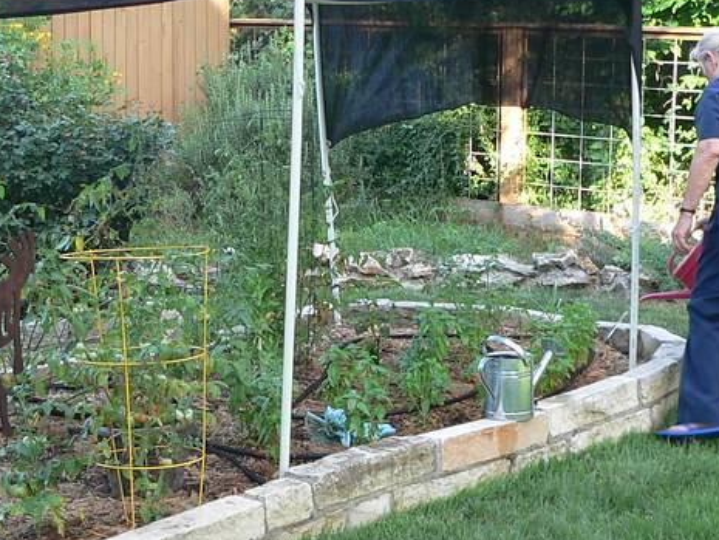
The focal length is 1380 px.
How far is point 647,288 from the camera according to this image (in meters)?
9.01

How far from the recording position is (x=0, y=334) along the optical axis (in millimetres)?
4803

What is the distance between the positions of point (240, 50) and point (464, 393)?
7102mm

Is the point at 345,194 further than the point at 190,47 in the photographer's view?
No

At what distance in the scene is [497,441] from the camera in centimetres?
537

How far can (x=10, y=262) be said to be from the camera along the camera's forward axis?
15.5 ft

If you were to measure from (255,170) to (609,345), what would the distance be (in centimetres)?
213

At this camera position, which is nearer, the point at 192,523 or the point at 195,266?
the point at 192,523

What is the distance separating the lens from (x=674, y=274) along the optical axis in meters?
6.44

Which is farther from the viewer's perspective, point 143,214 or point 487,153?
point 487,153

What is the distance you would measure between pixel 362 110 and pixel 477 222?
4658mm

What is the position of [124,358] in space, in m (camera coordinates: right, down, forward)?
(-0.76, 0.29, 4.43)

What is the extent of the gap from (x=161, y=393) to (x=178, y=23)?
25.4ft

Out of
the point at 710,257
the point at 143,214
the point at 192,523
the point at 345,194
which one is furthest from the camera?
the point at 345,194

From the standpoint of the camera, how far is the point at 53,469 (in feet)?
14.3

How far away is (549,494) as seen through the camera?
17.0 ft

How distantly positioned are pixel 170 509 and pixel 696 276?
8.71ft

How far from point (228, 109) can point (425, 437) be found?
6234 mm

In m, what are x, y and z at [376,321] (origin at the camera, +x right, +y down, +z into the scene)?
(0.08, 0.24, 6.39)

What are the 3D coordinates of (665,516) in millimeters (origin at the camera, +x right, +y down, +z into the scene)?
(1058, 857, 4918)

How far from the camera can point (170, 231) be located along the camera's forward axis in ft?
28.0

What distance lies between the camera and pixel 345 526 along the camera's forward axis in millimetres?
4752

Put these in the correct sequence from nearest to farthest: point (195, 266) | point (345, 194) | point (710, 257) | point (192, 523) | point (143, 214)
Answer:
point (192, 523) → point (195, 266) → point (710, 257) → point (143, 214) → point (345, 194)
